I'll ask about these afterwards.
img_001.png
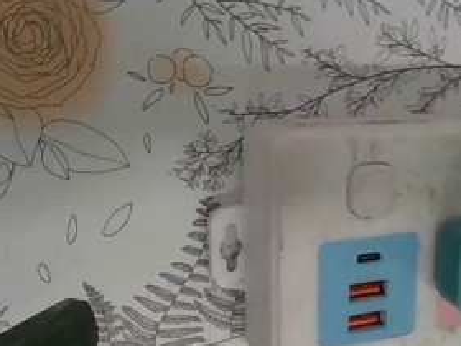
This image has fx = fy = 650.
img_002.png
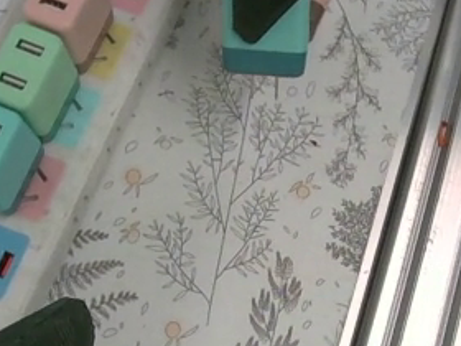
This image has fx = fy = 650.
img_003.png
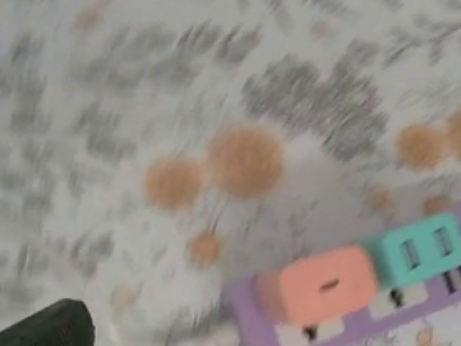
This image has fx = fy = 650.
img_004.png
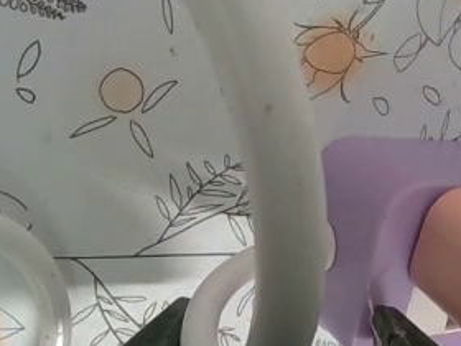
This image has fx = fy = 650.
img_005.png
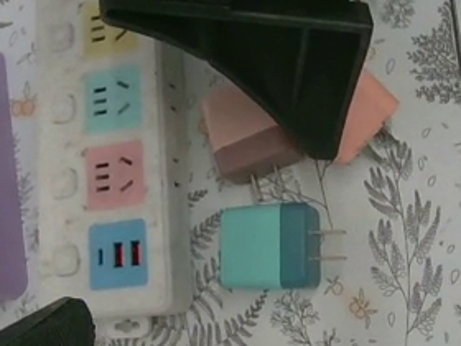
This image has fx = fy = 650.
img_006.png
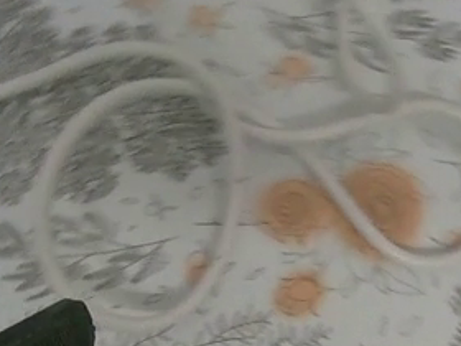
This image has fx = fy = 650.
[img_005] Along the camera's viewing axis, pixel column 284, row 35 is 25.3 centimeters out.
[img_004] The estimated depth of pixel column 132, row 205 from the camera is 14.7 centimeters.
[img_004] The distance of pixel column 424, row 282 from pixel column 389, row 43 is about 5.9 centimeters.
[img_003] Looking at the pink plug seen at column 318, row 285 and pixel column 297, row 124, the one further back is pixel column 297, row 124.
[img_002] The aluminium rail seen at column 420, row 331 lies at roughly 35.2 centimeters from the camera.
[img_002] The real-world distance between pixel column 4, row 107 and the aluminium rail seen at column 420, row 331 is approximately 24.5 centimeters.
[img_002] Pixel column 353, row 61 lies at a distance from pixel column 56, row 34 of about 17.8 centimeters.
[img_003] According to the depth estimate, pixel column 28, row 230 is 32.1 centimeters from the camera.
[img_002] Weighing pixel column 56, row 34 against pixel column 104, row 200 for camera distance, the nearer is pixel column 56, row 34.
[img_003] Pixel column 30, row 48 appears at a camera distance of 34.5 centimeters.
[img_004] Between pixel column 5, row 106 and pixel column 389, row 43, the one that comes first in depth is pixel column 5, row 106.
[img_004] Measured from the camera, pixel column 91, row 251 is 14.8 centimeters away.
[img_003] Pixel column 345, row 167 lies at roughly 36.5 centimeters from the camera.
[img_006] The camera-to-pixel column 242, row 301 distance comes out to 28.8 centimeters.
